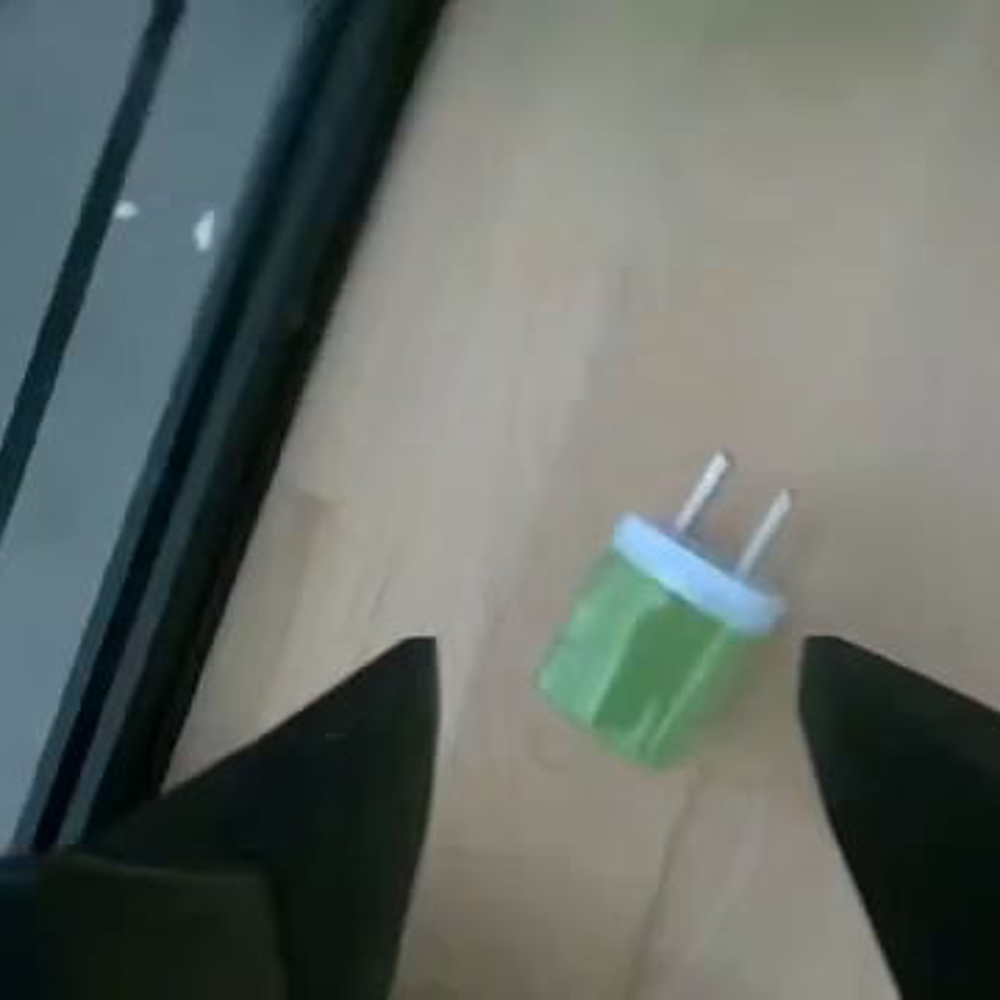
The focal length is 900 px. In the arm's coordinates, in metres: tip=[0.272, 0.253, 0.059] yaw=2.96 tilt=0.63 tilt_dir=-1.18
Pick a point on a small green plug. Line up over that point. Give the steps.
Small green plug: pixel (651, 645)
Going straight down, the gripper lands at: (671, 666)
Error right in the picture ≈ -0.003 m
Error up in the picture ≈ 0.004 m
Picture right, in the arm's axes = (cos(yaw), sin(yaw)) = (cos(2.96), sin(2.96)) = (-0.984, 0.181)
Picture up, in the arm's axes = (-sin(yaw), cos(yaw)) = (-0.181, -0.984)
Move = error right * picture right + error up * picture up = -0.003 * (-0.984, 0.181) + 0.004 * (-0.181, -0.984) = (0.002, -0.004) m
Goal = tip + move = (0.272, 0.253) + (0.002, -0.004) = (0.274, 0.249) m
Distance to move = sqrt(0.002^2 + (-0.004)^2) = 0.004 m
Lined up before moving (within 0.02 m)? 0.004 < 0.02, so yes
